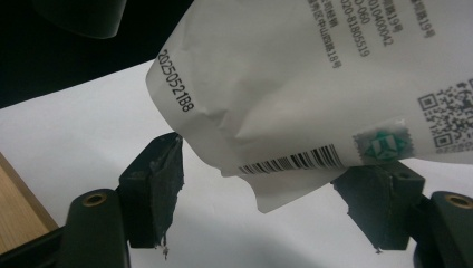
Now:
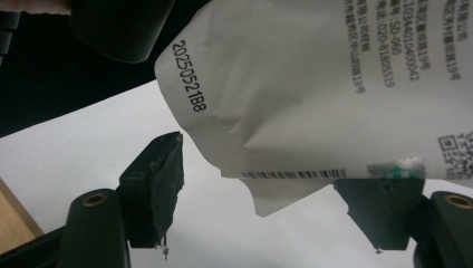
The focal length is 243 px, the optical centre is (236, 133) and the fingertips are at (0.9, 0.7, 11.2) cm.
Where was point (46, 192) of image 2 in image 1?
[41, 161]
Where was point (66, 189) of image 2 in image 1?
[61, 159]
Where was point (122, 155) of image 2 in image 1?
[118, 129]
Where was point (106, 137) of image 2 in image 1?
[103, 111]
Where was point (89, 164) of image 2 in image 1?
[85, 136]
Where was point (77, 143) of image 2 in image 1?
[74, 116]
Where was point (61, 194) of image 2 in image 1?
[56, 164]
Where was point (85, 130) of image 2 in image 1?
[83, 104]
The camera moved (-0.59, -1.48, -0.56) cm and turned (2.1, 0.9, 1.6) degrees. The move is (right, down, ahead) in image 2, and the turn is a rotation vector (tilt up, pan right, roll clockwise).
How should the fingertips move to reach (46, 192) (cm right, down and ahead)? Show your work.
Match in image 1: (41, 161)
Lens distortion: small
Without the rotation = (41, 161) rotated by (-2.1, -0.9, -1.6) degrees = (35, 176)
Shift in y = 176 - 192 = -16 px
Pixels from centre = 176 - 133 = 43 px
Depth = (focal length × move down - pixels from centre × move ahead) / shift = (243 × (-1.48) - 43 × (-0.56)) / (-16) = (-359.64 - (-24.08)) / (-16) = -335.56 / (-16) = 21.0 cm
Right of the camera ≈ -16.6 cm
Down from the camera ≈ 5.1 cm
From the fingertips = (right, down, depth) - fingertips = (-16.6, 5.1, 21.0) - (0.9, 0.7, 11.2) = (-17.5, 4.4, 9.8) cm
Would closing now pinch that exact spot? no
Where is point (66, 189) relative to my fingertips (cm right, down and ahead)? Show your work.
Match in image 1: (61, 159)
Lens distortion: small
Without the rotation = (61, 159) rotated by (-2.1, -0.9, -1.6) degrees = (55, 173)
Shift in y = 173 - 189 = -16 px
Pixels from centre = 173 - 133 = 40 px
Depth = (focal length × move down - pixels from centre × move ahead) / shift = (243 × (-1.48) - 40 × (-0.56)) / (-16) = (-359.64 - (-22.4)) / (-16) = -337.24 / (-16) = 21.1 cm
Right of the camera = (x - centre x) × depth / focal length = (66 - 236) × 21.1 / 243 = -14.8 cm
Down from the camera = (y - centre y) × depth / focal length = (189 - 133) × 21.1 / 243 = 4.9 cm
From the fingertips = (right, down, depth) - fingertips = (-14.8, 4.9, 21.1) - (0.9, 0.7, 11.2) = (-15.7, 4.2, 9.9) cm
Would closing now pinch that exact spot? no
